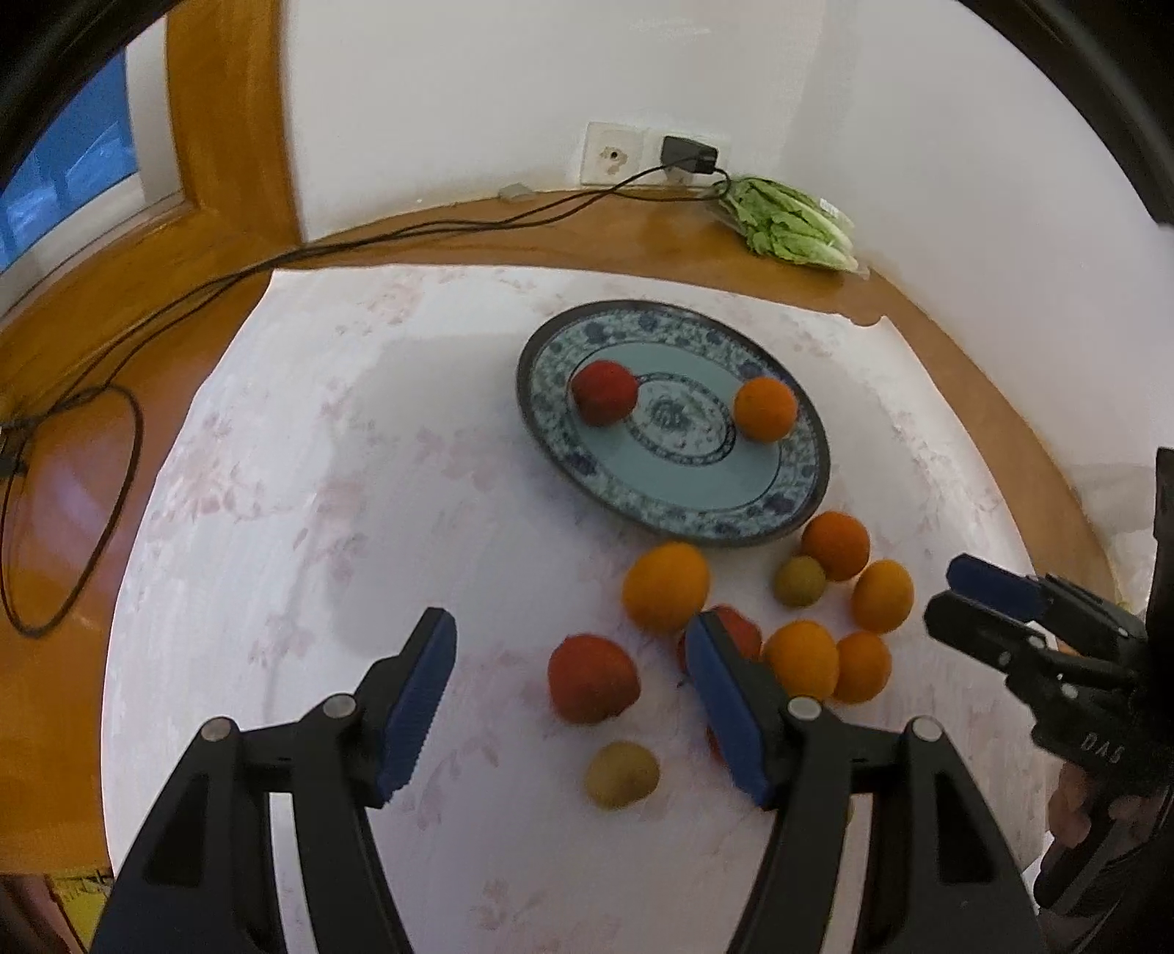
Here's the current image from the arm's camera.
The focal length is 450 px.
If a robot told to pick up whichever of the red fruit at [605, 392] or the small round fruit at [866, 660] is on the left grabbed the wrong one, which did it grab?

the small round fruit

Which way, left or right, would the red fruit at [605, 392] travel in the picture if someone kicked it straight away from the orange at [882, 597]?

left

